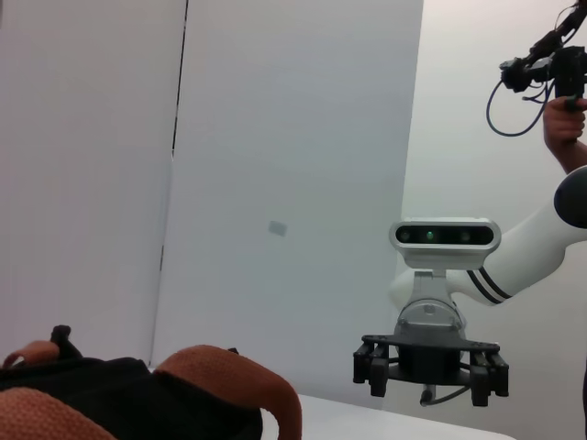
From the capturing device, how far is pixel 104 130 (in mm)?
798

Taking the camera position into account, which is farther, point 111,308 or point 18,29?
point 111,308

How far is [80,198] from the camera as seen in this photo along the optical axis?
2.496 ft

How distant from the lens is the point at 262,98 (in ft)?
3.17

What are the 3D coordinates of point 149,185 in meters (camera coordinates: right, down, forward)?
(-0.230, -0.062, 0.937)

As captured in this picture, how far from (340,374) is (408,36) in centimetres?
56.6

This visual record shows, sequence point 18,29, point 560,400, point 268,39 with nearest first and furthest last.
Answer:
point 18,29
point 268,39
point 560,400

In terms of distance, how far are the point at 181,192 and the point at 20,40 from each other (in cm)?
40.7

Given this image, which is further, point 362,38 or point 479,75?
point 479,75

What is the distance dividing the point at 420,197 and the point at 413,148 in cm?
12.6

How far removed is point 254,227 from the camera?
95.9 centimetres

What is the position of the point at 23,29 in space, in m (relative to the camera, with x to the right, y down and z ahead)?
(-0.294, -0.215, 0.629)

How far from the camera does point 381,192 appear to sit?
919 millimetres

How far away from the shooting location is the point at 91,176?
0.78 metres

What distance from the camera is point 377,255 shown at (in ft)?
3.00

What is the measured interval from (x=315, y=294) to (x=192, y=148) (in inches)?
13.26

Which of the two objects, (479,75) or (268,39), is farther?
(479,75)

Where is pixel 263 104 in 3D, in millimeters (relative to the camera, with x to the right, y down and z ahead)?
(-41, -205, 966)

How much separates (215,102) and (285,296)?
362mm

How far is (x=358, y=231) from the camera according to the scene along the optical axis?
0.92 metres

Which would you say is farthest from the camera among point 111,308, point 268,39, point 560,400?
point 560,400

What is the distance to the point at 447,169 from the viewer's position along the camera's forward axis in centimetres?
140.0

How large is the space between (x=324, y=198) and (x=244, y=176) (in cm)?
14.5
